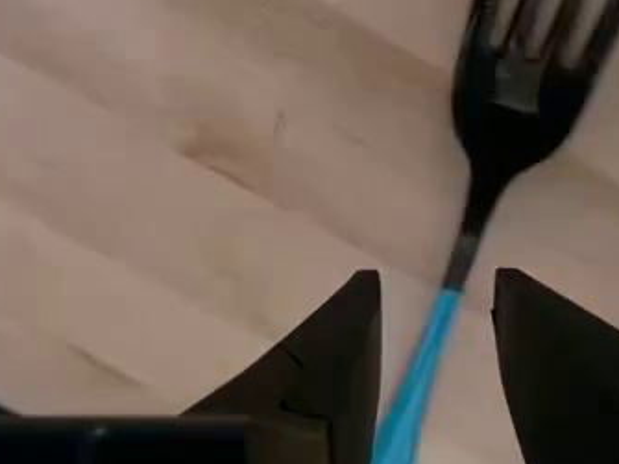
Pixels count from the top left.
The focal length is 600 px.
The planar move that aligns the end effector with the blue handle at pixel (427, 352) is 0.001 meters left and 0.035 meters down.
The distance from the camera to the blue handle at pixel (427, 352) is 0.150 meters.
